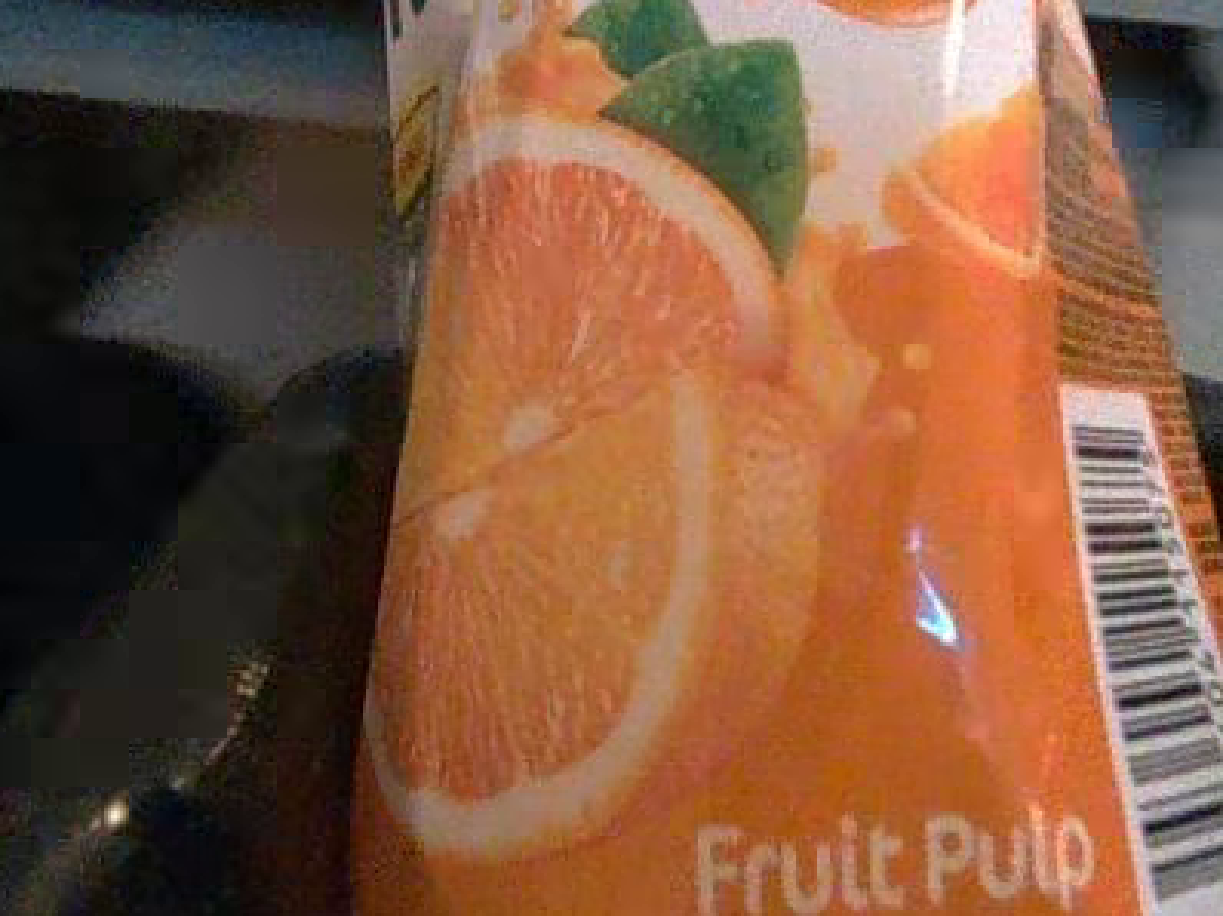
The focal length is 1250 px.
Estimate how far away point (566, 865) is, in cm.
5.8
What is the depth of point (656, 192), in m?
0.065
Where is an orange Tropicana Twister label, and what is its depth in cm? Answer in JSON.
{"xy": [809, 696], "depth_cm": 5.7}
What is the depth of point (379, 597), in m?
0.072
